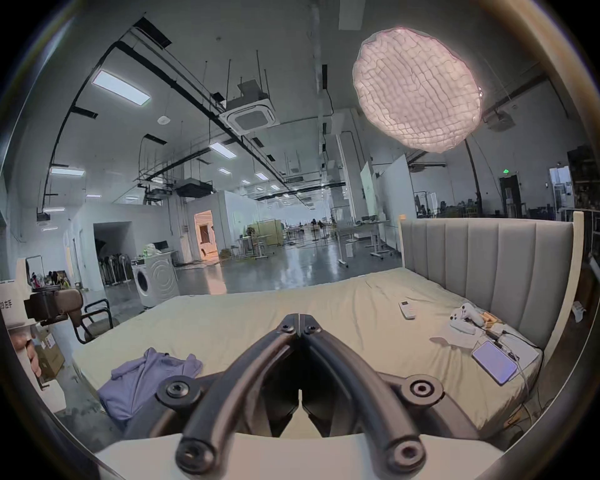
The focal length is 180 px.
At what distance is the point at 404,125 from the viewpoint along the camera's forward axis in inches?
35.86

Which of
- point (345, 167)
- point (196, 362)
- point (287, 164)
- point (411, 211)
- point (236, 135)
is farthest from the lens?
point (287, 164)

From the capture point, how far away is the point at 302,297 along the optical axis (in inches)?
41.04

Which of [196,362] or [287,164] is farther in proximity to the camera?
[287,164]

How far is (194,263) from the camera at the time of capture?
674.2 cm

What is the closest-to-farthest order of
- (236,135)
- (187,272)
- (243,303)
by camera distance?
(243,303) → (236,135) → (187,272)

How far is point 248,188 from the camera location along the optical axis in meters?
8.084

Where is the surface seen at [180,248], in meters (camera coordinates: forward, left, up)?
(6.680, 5.257, -0.368)

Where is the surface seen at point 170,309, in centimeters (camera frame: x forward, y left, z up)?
(102.0, 96.0, -51.3)

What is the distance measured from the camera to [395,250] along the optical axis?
140.07 inches

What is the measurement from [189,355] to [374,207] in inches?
165.88

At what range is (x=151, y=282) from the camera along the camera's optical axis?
2042 mm

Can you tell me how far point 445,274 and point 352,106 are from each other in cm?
705.7

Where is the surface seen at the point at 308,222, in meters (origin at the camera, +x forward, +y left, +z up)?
(7.589, -0.356, 0.755)

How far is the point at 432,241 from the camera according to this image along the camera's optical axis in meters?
0.785

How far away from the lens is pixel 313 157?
7995 millimetres

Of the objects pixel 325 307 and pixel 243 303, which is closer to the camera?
pixel 325 307

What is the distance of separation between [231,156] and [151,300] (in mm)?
4499

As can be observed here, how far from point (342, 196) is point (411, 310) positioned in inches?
285.77

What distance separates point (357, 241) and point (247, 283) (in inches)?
164.28

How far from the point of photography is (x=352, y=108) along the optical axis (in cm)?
545.8

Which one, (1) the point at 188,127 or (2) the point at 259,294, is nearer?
(2) the point at 259,294

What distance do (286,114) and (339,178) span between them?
11.774 feet
